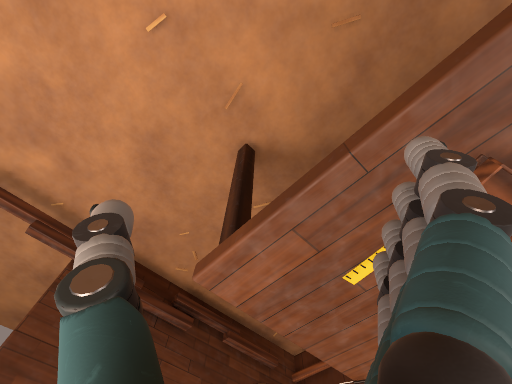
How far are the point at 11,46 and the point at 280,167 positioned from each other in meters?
1.124

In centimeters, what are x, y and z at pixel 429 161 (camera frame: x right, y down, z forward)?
(6.3, -1.1, 9.9)

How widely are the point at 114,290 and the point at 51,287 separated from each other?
1423mm

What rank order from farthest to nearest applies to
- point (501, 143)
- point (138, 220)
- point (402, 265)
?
point (138, 220), point (501, 143), point (402, 265)

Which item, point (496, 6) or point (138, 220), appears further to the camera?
point (138, 220)

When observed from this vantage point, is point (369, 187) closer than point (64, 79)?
Yes

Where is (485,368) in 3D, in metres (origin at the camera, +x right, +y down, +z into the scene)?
(0.032, 0.025, 0.038)

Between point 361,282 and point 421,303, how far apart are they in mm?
592

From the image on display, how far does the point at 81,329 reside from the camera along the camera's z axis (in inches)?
3.04

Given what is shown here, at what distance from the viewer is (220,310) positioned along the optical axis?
5.843ft

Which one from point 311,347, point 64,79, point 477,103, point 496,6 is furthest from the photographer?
point 64,79

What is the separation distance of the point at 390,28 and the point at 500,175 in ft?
2.478

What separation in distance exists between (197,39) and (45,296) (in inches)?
47.15

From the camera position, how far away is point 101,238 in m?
0.112

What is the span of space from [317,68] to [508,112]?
73.6 centimetres

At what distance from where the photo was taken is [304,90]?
42.13 inches

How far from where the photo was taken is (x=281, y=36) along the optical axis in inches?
38.49

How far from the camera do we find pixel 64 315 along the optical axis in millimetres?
87

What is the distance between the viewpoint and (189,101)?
1102mm

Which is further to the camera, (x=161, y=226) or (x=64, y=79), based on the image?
(x=161, y=226)

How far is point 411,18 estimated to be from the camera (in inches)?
37.06

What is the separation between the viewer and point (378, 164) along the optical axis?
1.446 feet

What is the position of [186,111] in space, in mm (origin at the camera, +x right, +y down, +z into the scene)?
(-284, -329, 1123)
